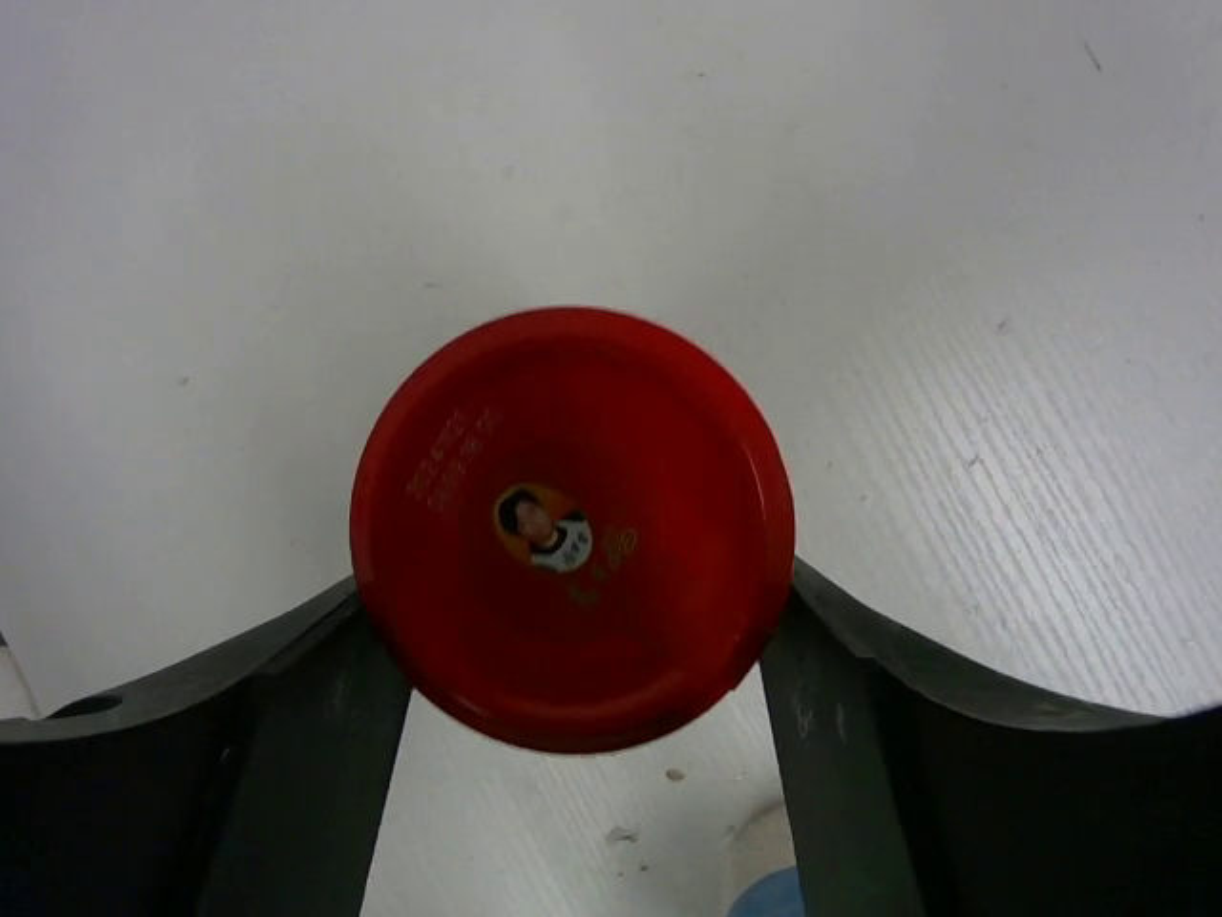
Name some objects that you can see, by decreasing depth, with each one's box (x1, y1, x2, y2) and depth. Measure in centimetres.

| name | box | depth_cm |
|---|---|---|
| white object | [0, 646, 34, 718] | 28.5 |
| white object | [722, 799, 796, 911] | 22.4 |

